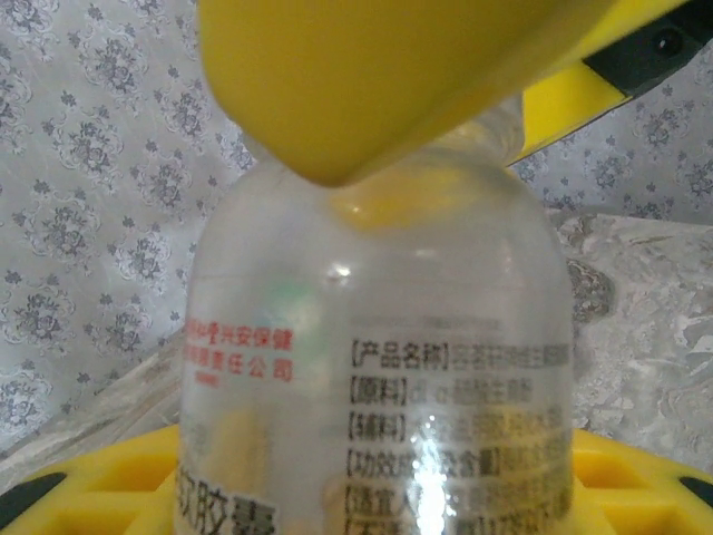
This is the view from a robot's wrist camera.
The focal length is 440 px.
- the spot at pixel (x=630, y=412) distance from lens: 13.1 in
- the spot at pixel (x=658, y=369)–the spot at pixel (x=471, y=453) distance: 16.2 in
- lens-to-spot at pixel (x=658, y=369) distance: 14.3 in
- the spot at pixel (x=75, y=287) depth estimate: 17.5 in
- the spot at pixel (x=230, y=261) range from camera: 1.8 in
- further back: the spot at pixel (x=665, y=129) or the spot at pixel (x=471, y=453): the spot at pixel (x=665, y=129)
